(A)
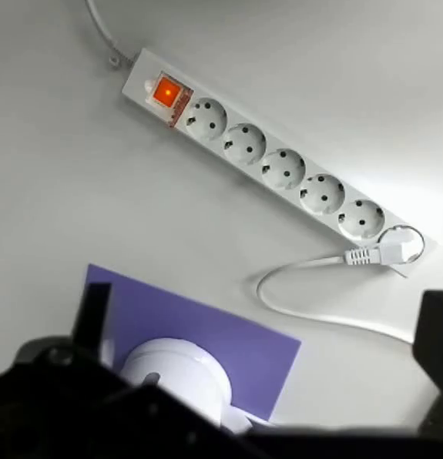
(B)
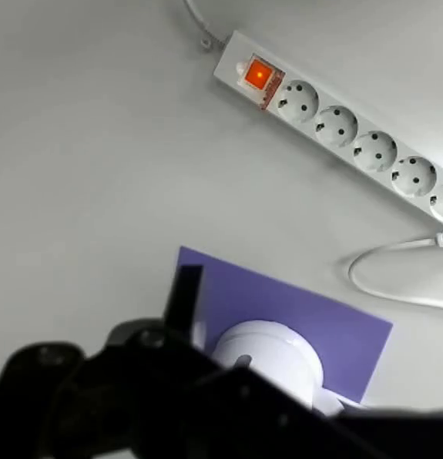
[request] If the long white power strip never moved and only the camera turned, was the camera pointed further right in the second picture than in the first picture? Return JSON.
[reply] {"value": "no"}
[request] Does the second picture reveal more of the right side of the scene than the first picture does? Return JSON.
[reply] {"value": "no"}
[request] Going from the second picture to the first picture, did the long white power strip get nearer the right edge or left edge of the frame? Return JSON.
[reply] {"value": "left edge"}
